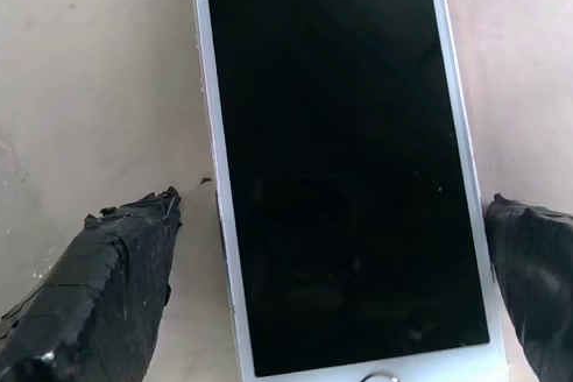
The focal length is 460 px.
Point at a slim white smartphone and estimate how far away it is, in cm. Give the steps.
Position in the image: (362, 290)
Opposite edges: (218, 185), (471, 149)
Apparent size = sqrt((471 - 218)**2 + (185 - 149)**2) = 256 px
True size ~ 5.3 cm
Distance = focal length * true size / apparent size = 460 * 5.3 / 256 = 9.5 cm
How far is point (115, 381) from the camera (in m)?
0.067
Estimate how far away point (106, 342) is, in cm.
6.3
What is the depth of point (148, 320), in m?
0.079
